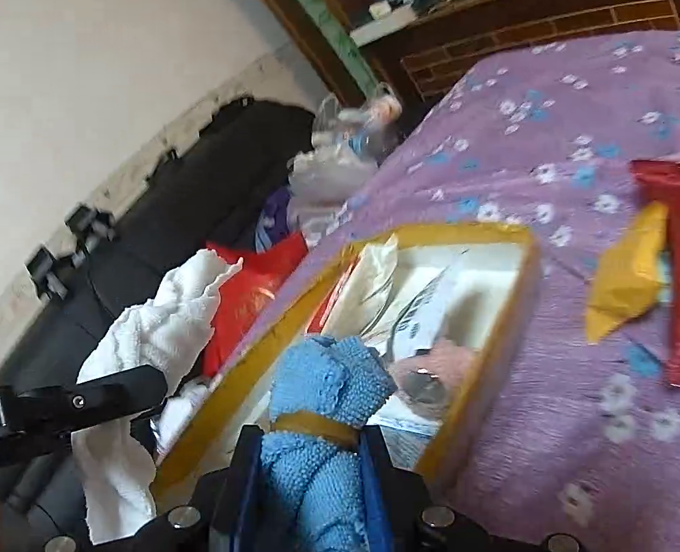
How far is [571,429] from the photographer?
18.8cm

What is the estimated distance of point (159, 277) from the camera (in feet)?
3.642

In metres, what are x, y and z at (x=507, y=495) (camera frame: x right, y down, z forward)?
(0.087, 0.107, 0.180)

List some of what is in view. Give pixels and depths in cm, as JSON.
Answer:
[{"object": "white cloth", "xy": [165, 316], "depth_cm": 18.2}, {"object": "yellow pouch", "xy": [621, 283], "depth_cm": 19.8}, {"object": "rolled blue towel", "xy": [322, 412], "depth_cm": 10.7}]

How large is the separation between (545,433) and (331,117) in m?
1.339

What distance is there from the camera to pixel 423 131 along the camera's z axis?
22.75 inches

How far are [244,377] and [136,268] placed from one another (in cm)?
92.2

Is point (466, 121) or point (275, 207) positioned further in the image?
point (275, 207)

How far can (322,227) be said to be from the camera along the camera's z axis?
3.703 feet

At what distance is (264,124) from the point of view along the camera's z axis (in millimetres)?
1395

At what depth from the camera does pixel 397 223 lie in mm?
437

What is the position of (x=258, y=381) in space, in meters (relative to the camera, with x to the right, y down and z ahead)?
(-0.065, 0.085, 0.328)

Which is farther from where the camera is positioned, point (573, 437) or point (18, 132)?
point (18, 132)

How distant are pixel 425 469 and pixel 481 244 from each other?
0.184 m

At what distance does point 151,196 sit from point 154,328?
1189 millimetres

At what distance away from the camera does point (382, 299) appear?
1.116ft

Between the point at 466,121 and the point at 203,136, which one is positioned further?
the point at 203,136

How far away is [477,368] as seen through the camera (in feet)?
0.647
